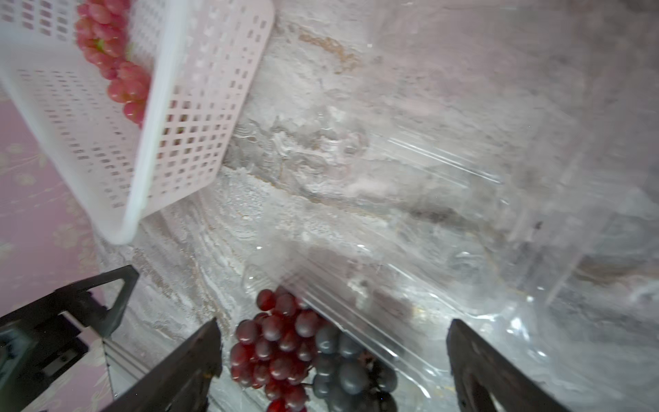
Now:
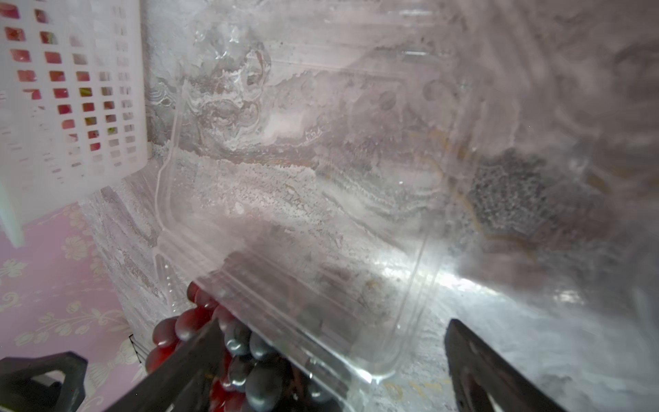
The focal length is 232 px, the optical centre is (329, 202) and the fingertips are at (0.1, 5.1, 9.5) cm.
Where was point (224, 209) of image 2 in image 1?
[288, 233]
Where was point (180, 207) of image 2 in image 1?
[238, 222]
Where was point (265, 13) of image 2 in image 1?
[372, 114]
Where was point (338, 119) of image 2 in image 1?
[415, 196]
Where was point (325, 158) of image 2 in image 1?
[398, 217]
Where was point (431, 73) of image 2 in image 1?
[486, 188]
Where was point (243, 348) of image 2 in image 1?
[332, 348]
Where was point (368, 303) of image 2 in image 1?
[409, 323]
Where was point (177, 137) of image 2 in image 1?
[255, 168]
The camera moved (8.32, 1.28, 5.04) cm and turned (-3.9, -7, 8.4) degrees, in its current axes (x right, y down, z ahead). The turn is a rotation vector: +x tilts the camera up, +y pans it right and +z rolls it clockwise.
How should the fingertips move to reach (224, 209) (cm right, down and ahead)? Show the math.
Match in image 1: (288, 233)
Lens distortion: small
Corrected for the turn = (288, 233) rotated by (3.9, 7, -8.4) degrees = (321, 220)
Disparity in x = 321 − 224 = 97 px
Pixels from centre = 321 − 329 = -8 px
Depth = (focal length × move right − pixels from centre × move ahead) ÷ disparity = (232 × 8.32 − (-8) × 5.04) ÷ 97 = (1930.24 − (-40.32)) ÷ 97 = 1970.56 ÷ 97 = 20.3 cm
Right of the camera = (x − centre x) × depth ÷ focal length = (224 − 329) × 20.3 ÷ 232 = -9.2 cm
Down from the camera = (y − centre y) × depth ÷ focal length = (209 − 202) × 20.3 ÷ 232 = 0.6 cm
Offset = (right, down, depth) − fingertips = (-9.2, 0.6, 20.3) − (0.1, 5.1, 9.5) = (-9.3, -4.5, 10.8) cm
If I closed now, would that point be between the fingertips? no
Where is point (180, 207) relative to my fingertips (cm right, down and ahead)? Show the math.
Match in image 1: (238, 222)
Lens distortion: small
Corrected for the turn = (238, 222) rotated by (3.9, 7, -8.4) degrees = (272, 216)
Disparity in x = 272 − 180 = 92 px
Pixels from centre = 272 − 329 = -57 px
Depth = (focal length × move right − pixels from centre × move ahead) ÷ disparity = (232 × 8.32 − (-57) × 5.04) ÷ 92 = (1930.24 − (-287.28)) ÷ 92 = 2217.52 ÷ 92 = 24.1 cm
Right of the camera = (x − centre x) × depth ÷ focal length = (180 − 329) × 24.1 ÷ 232 = -15.5 cm
Down from the camera = (y − centre y) × depth ÷ focal length = (207 − 202) × 24.1 ÷ 232 = 0.5 cm
Offset = (right, down, depth) − fingertips = (-15.5, 0.5, 24.1) − (0.1, 5.1, 9.5) = (-15.6, -4.6, 14.6) cm
If I closed now, would that point be between the fingertips? no
